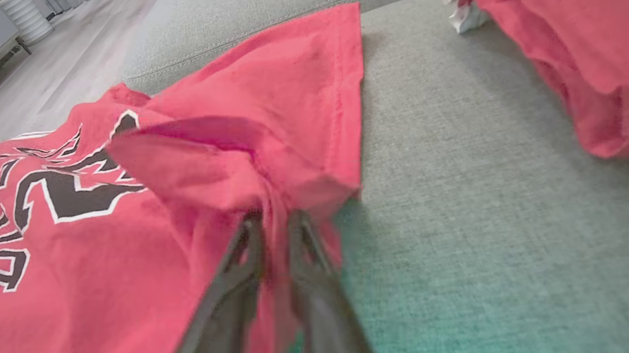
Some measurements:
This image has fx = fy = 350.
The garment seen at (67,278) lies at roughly 5 inches from the camera.
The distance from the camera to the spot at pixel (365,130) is 7 inches.
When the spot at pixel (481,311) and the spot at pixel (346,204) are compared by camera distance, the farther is the spot at pixel (346,204).
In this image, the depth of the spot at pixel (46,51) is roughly 88 inches.
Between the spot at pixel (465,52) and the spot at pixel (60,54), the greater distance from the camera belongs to the spot at pixel (60,54).
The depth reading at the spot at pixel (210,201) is 4 inches.
